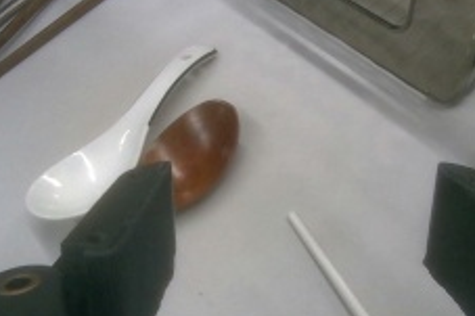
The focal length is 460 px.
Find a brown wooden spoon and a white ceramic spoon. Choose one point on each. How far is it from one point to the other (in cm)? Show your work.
Brown wooden spoon: at (195, 145), depth ≈ 21.3 cm
White ceramic spoon: at (72, 185), depth ≈ 21.4 cm
Offset in the image plane ≈ 6.1 cm
Depth offset = 21.4 - 21.3 = 0.1 cm
Straight-line distance = sqrt(offset in the image plane^2 + depth offset^2) = sqrt(6.1^2 + 0.1^2) = 6.1 cm
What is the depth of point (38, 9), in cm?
30.7
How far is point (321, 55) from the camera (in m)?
0.262
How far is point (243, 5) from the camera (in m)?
0.292
